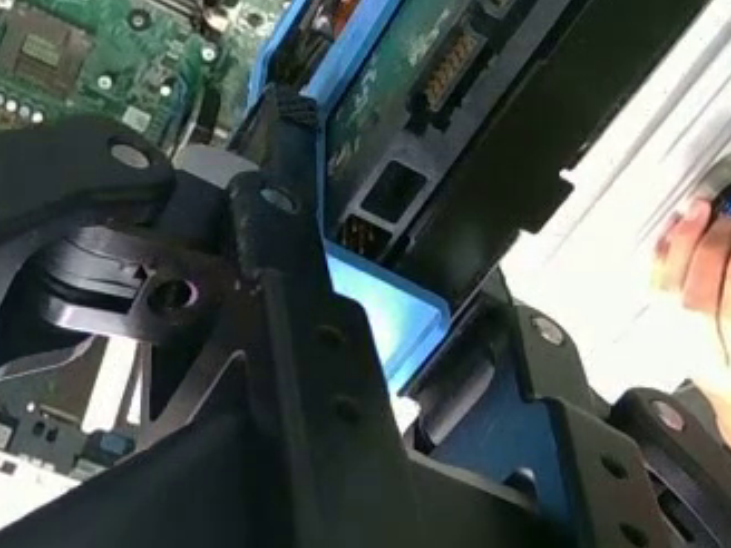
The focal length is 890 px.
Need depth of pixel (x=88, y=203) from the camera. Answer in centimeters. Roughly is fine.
10 centimeters
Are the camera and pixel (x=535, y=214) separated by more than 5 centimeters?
yes
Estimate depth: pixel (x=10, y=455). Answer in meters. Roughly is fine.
0.39 meters
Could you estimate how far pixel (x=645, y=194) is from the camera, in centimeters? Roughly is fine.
52 centimeters
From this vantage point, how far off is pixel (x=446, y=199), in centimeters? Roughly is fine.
13 centimeters
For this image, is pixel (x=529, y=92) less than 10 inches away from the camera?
yes
